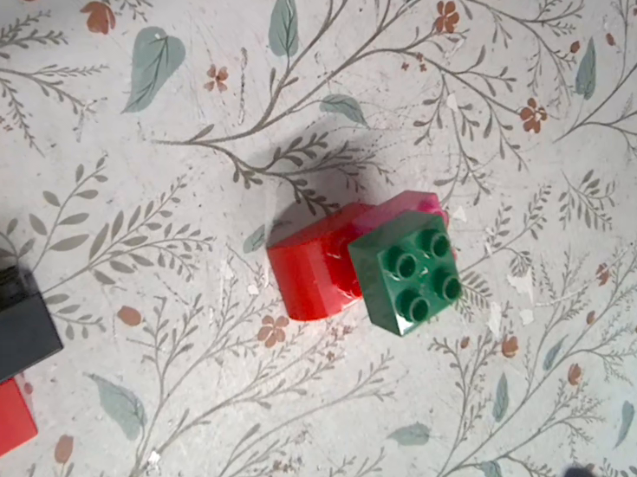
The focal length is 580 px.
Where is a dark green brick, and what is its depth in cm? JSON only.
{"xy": [400, 257], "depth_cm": 20.0}
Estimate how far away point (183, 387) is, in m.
0.230
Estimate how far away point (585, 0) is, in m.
0.328
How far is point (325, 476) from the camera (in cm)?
26.0
